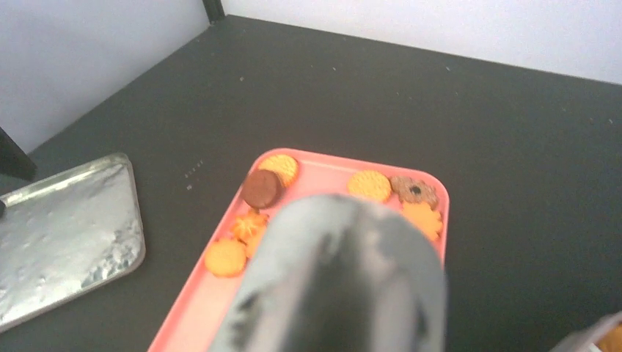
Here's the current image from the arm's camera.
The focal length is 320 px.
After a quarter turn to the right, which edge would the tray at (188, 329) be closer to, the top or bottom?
top
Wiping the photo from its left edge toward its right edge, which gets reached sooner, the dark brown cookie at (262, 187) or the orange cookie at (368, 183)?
the dark brown cookie
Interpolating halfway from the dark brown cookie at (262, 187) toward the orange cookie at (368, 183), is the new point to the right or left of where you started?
right
